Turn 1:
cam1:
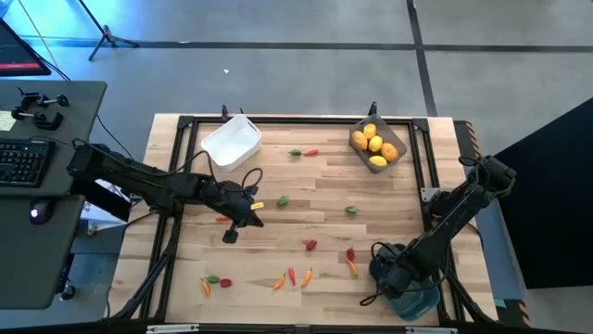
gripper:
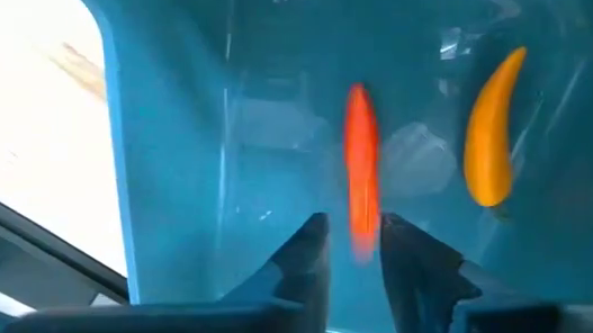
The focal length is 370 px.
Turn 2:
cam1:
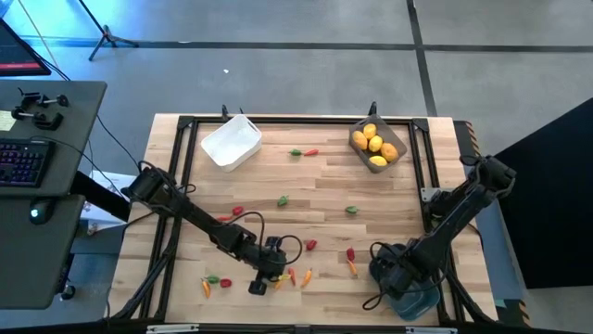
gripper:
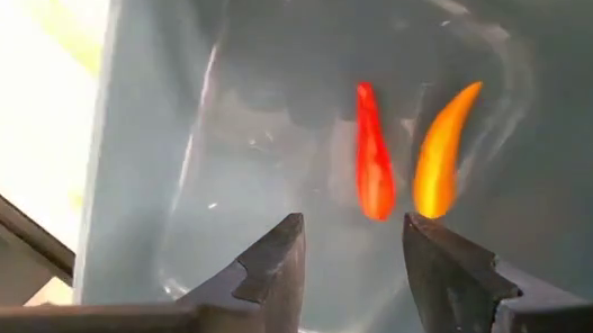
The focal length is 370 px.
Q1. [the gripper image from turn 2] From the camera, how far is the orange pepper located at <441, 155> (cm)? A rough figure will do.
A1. 13 centimeters

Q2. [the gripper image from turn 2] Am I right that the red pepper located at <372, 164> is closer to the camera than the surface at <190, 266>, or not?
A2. yes

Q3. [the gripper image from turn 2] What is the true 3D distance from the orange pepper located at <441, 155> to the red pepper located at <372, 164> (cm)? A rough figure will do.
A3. 3 centimeters

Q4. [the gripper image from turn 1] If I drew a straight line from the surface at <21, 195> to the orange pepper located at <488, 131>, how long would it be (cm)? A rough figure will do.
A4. 20 centimeters

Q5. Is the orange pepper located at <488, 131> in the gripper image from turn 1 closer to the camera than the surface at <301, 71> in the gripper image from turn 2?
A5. yes

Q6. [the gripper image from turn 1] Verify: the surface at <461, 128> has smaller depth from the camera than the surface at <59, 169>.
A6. yes

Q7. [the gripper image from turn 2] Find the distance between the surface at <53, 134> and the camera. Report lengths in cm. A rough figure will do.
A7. 16 centimeters

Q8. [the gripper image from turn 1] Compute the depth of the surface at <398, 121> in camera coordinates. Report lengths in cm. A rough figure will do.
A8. 13 centimeters

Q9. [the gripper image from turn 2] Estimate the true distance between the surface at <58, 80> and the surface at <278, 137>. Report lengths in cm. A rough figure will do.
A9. 9 centimeters

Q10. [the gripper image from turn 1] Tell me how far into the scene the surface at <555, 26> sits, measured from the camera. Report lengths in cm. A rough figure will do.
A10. 10 centimeters

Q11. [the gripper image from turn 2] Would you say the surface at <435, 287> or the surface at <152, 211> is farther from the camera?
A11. the surface at <152, 211>

